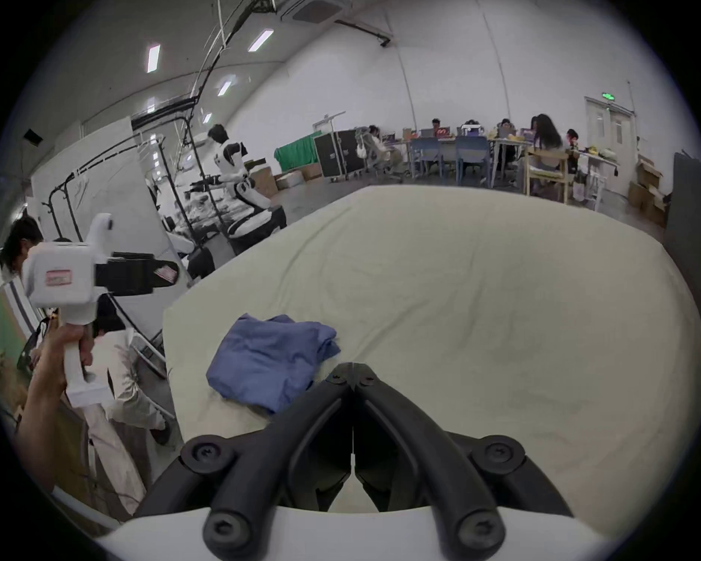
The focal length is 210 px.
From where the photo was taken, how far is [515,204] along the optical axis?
0.712 metres

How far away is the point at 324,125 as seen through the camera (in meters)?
6.462

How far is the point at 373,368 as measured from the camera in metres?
0.319

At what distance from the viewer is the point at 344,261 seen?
616 millimetres

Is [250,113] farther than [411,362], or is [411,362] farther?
[250,113]

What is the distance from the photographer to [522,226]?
558mm

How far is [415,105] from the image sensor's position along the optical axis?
168.81 inches

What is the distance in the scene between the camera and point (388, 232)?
2.339ft

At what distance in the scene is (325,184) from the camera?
5238 millimetres

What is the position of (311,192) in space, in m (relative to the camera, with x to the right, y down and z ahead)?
(-0.952, -2.129, 4.810)

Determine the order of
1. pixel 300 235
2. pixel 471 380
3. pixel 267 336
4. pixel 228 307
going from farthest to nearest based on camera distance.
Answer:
pixel 300 235, pixel 228 307, pixel 267 336, pixel 471 380

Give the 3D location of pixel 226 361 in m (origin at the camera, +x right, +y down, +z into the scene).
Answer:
(-0.225, 0.146, 0.327)

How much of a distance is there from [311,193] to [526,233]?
4.854 meters

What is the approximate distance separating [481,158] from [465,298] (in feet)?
9.274

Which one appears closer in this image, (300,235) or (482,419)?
(482,419)

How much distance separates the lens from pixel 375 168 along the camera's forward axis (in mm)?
3534

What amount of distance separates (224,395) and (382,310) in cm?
34.3

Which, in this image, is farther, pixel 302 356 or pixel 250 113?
pixel 250 113

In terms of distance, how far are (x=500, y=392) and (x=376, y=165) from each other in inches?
155.70

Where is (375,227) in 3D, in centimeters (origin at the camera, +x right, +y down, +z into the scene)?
(9.1, -19.7, 76.9)

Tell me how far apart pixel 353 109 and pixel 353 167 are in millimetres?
2587

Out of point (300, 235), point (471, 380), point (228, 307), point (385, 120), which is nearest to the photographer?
point (471, 380)

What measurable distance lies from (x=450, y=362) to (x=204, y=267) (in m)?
2.294
